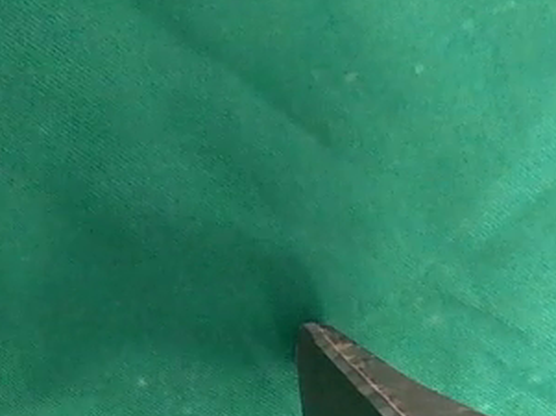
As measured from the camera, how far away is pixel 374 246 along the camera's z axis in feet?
0.494

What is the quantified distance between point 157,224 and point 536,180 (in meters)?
0.074

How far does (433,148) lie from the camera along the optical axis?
148 millimetres

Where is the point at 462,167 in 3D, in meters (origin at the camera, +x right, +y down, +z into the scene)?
(0.035, -0.008, 0.150)

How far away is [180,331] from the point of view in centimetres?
14.8

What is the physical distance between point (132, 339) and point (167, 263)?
0.71 inches

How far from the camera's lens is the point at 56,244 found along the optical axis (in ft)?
0.460

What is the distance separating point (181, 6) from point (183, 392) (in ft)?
0.256

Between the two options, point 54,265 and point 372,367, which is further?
point 54,265

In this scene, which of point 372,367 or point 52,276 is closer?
point 372,367

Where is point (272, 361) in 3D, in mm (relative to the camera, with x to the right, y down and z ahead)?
(-1, 32, 153)

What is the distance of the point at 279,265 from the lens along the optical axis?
149 mm

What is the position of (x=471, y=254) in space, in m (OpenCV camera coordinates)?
(0.038, 0.010, 0.154)

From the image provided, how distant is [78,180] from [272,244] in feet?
0.133

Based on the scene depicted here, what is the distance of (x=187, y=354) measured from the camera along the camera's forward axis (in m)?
0.150

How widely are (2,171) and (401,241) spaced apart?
8.0cm

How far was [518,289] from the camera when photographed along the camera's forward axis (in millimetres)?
158

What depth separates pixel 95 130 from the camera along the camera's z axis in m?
0.137

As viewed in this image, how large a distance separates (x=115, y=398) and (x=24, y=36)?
0.076 m

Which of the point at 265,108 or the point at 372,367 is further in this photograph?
the point at 265,108

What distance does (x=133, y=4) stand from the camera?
0.134m
